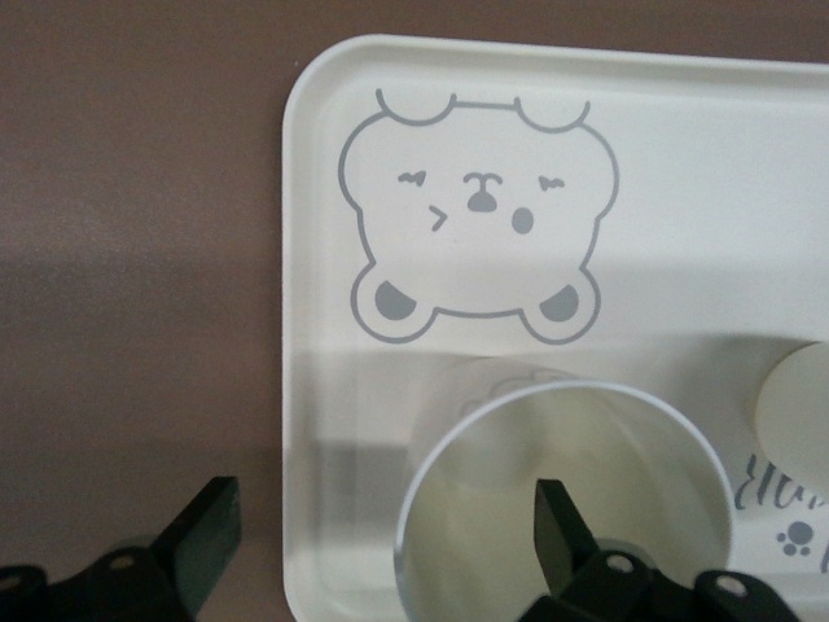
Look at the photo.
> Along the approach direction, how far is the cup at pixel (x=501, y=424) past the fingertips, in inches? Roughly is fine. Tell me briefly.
Around 1 inch forward.
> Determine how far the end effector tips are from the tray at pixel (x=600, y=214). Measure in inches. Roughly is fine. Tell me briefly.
5 inches, roughly.
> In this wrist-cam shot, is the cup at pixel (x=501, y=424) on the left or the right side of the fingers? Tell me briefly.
Right, as far as I can tell.
